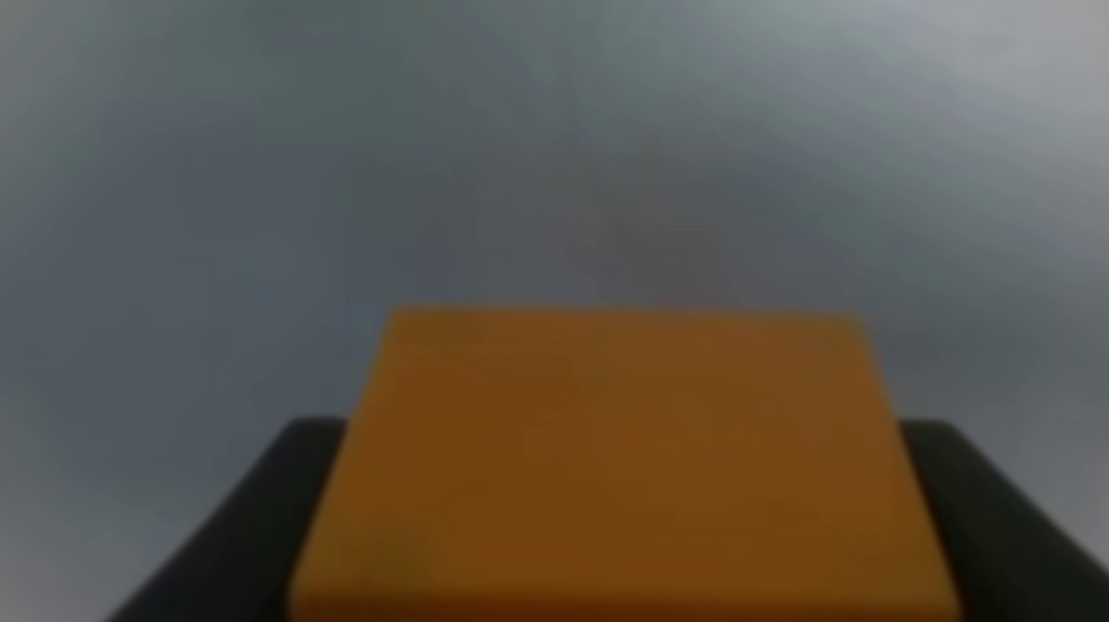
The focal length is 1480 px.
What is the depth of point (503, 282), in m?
0.161
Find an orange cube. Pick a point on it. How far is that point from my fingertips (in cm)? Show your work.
Where the fingertips would meet: pixel (624, 476), depth ≈ 12.4 cm
Orange cube: pixel (578, 498), depth ≈ 10.0 cm
Ahead = object depth − fingertip depth = 10.0 − 12.4 = -2.4 cm
Right of the fingertips ≈ -0.4 cm
Down from the fingertips ≈ -0.4 cm
Distance = √(ahead² + right² + down²) = √((-2.4)² + (-0.4)² + (-0.4)²) = 2.5 cm
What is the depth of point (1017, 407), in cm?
16.2
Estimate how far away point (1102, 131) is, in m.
0.155
